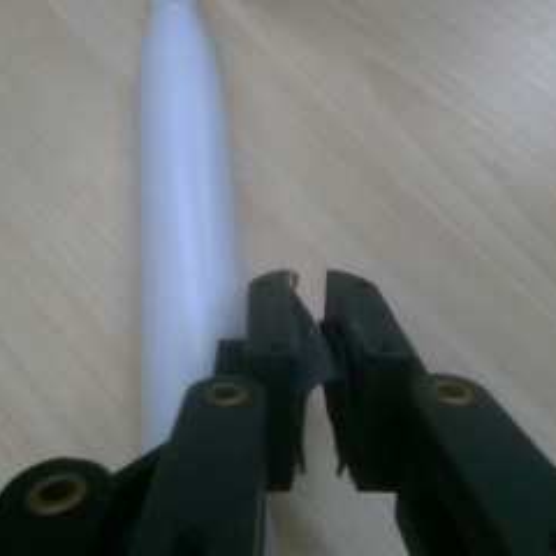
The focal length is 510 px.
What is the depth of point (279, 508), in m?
0.115
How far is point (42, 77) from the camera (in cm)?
15.8
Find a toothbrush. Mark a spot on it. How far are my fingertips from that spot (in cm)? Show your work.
Where the fingertips would meet: at (300, 307), depth ≈ 11.2 cm
Toothbrush: at (184, 209), depth ≈ 12.8 cm
Forward = object depth - fingertip depth = 12.8 - 11.2 = 1.6 cm
Right of the fingertips ≈ -2.8 cm
Down from the fingertips ≈ -2.4 cm
Total distance = √(forward² + right² + down²) = √(1.6² + (-2.8)² + (-2.4)²) = 4.0 cm
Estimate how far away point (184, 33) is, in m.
0.155
